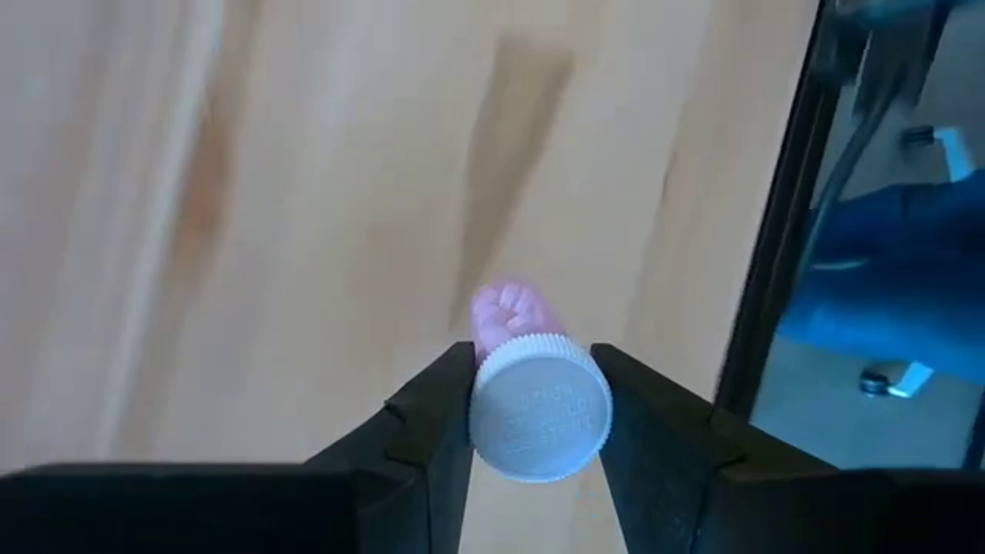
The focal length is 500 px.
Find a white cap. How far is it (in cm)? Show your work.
Position in the image: (542, 394)
Opposite edges: (540, 334), (540, 482)
Span in pixels = 482 - 334 = 148 px
Actual span ≈ 2.8 cm
Depth = focal length * actual span / span in pixels = 500 * 2.8 / 148 = 9.5 cm
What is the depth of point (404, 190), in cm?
19.0
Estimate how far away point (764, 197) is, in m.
0.23
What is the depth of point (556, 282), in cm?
20.7
